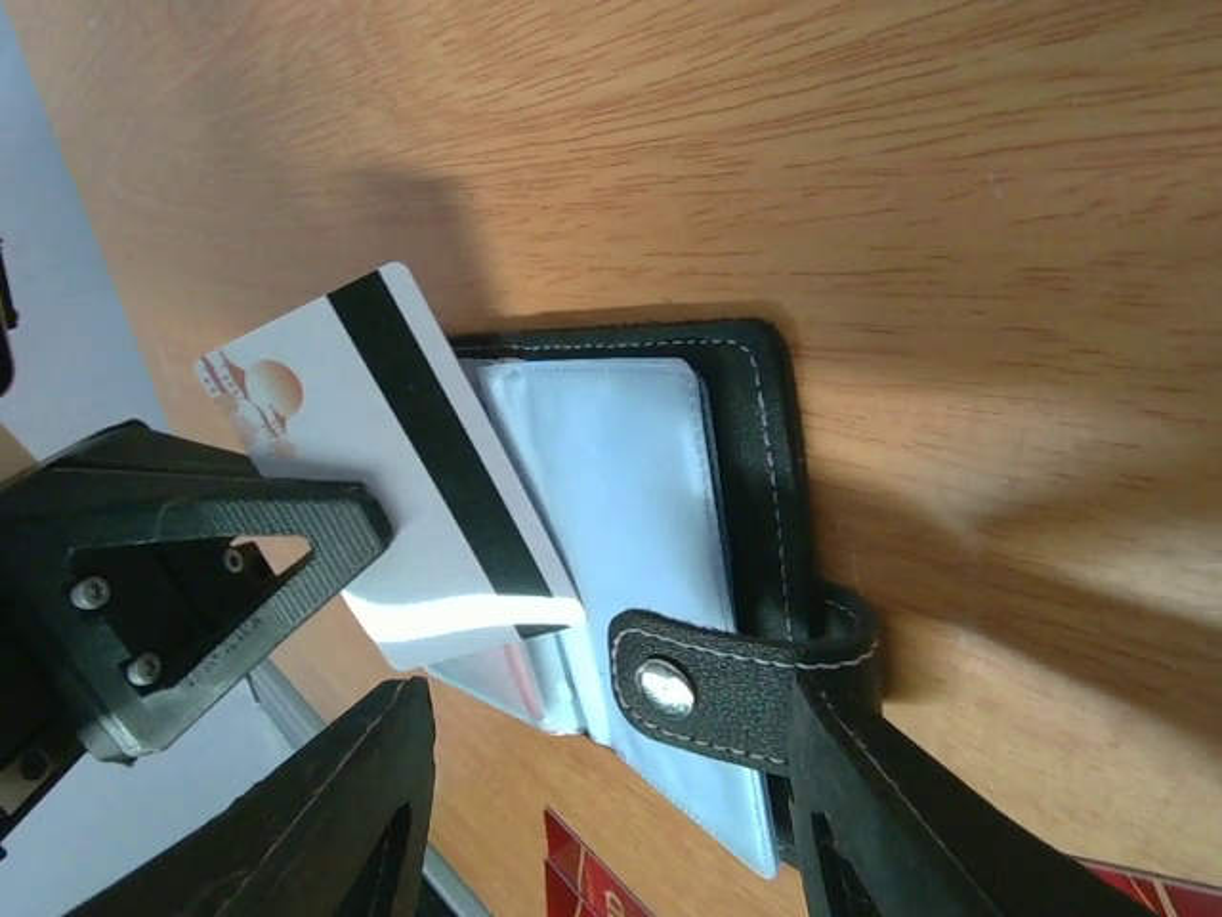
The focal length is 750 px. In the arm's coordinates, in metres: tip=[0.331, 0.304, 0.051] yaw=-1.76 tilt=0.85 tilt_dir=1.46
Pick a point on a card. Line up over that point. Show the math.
Card: pixel (350, 390)
Spot straight below the gripper: (688, 665)
Gap right in the picture ≈ -0.089 m
Gap up in the picture ≈ 0.013 m
Picture right, in the arm's axes = (cos(yaw), sin(yaw)) = (cos(-1.76), sin(-1.76)) = (-0.188, -0.982)
Picture up, in the arm's axes = (-sin(yaw), cos(yaw)) = (0.982, -0.188)
Move = gap right × picture right + gap up × picture up = -0.089 × (-0.188, -0.982) + 0.013 × (0.982, -0.188) = (0.029, 0.085) m
Target = tip + move = (0.331, 0.304) + (0.029, 0.085) = (0.360, 0.389) m
Length of the move = √(0.029² + 0.085²) = 0.090 m
Lined up to begin with (within 0.02 m)? 0.090 ≥ 0.02, so no
